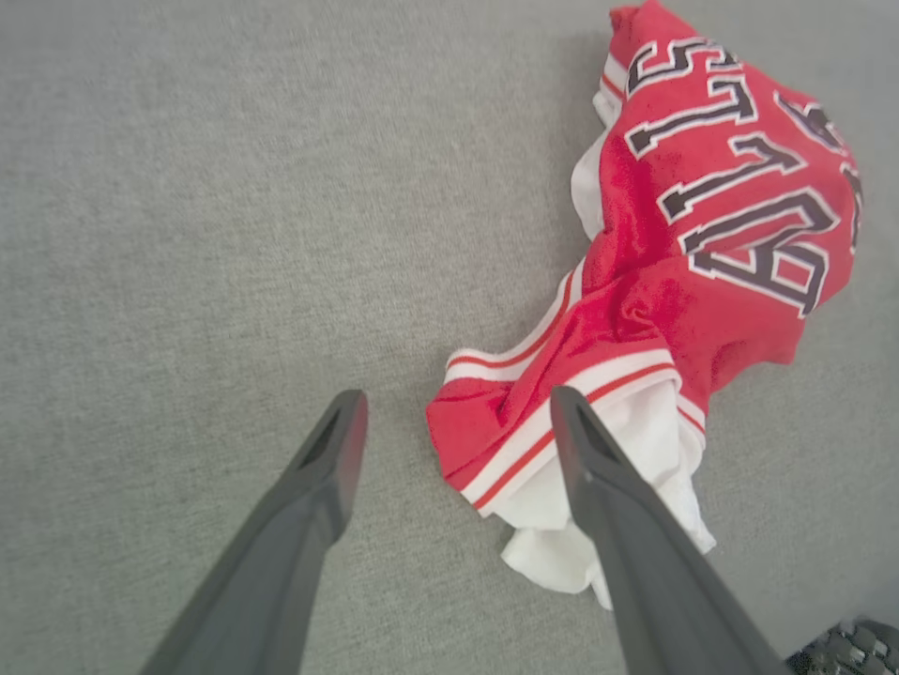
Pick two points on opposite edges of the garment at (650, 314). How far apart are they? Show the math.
Real span ≈ 25.1 cm
Edge pixels: (527, 579), (763, 73)
Span in the image = √((763 - 527)² + (579 - 73)²) = 558 px
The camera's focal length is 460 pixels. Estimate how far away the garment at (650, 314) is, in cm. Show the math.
Distance from the camera = focal length × real span / span in the image = 460 × 25.1 / 558 = 20.7 cm
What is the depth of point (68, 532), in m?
0.151
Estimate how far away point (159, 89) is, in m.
0.202
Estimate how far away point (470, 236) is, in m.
0.220
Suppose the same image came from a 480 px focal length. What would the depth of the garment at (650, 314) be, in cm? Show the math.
Distance from the camera = focal length × real span / span in the image = 480 × 25.1 / 558 = 21.6 cm
